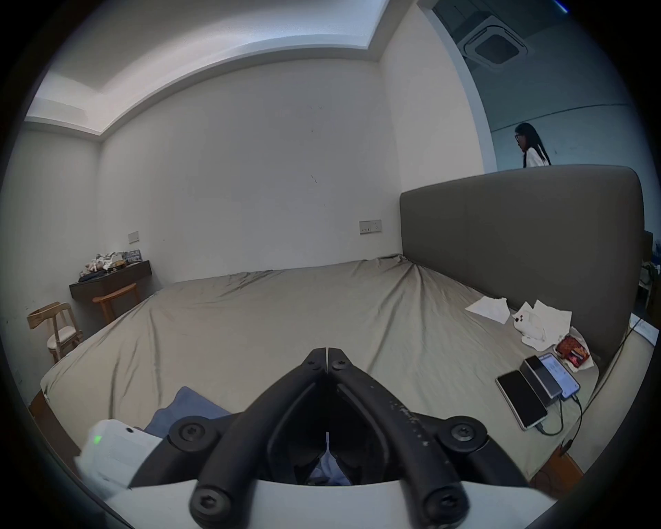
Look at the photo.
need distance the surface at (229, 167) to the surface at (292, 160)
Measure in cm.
49.7 centimeters

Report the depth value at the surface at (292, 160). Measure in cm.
129.5 centimeters

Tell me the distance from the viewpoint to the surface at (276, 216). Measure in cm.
137.3 centimeters

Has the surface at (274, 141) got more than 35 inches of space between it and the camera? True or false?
true

